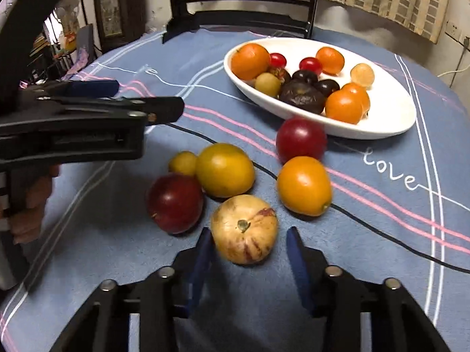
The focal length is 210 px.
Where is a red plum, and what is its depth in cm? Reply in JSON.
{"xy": [300, 139], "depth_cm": 14.3}
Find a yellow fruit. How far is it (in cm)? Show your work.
Pixel: (225, 169)
Edges: (198, 178), (251, 161)
Size in pixels = sqrt((251 - 198)**2 + (178 - 161)**2) = 56 px
True size ~ 3.7 cm
Depth = focal length * true size / size in pixels = 210 * 3.7 / 56 = 13.9 cm
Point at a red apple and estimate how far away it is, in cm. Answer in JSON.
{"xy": [174, 202], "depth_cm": 11.2}
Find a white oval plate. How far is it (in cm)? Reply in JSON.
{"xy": [394, 119], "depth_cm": 19.1}
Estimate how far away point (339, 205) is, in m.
0.144
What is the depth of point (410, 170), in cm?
16.2
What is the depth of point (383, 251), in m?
0.122
